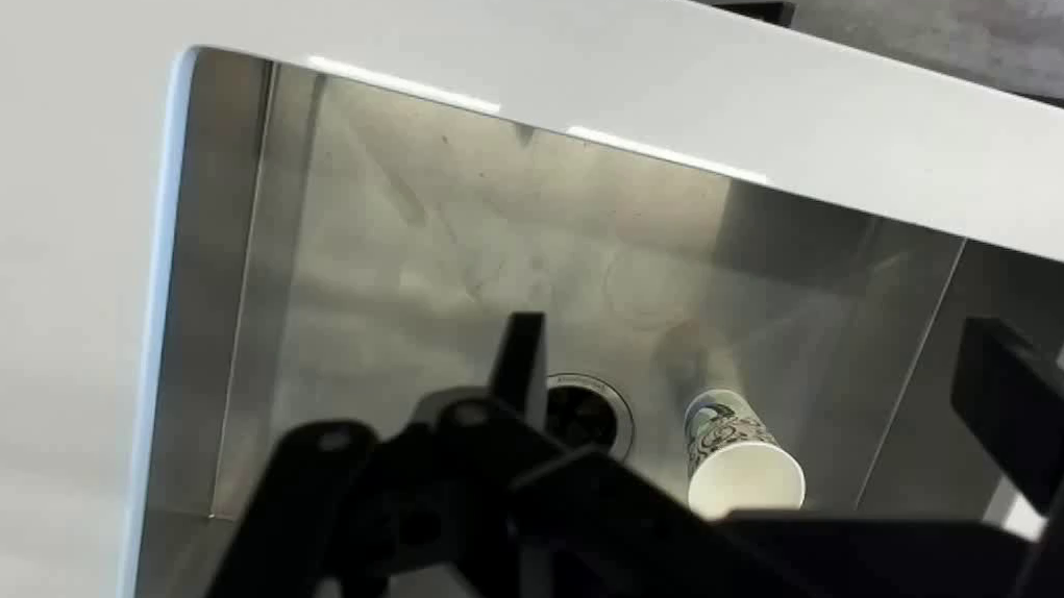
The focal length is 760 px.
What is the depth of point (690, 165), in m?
0.435
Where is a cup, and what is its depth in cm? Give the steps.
Location: (730, 448)
Opposite edges: (687, 454), (784, 450)
Apparent size = √((784 - 687)² + (454 - 450)²) = 97 px
True size ≈ 7.4 cm
Distance from the camera = focal length · true size / apparent size = 760 · 7.4 / 97 = 58.0 cm
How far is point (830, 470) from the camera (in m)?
0.706
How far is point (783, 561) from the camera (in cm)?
8.5
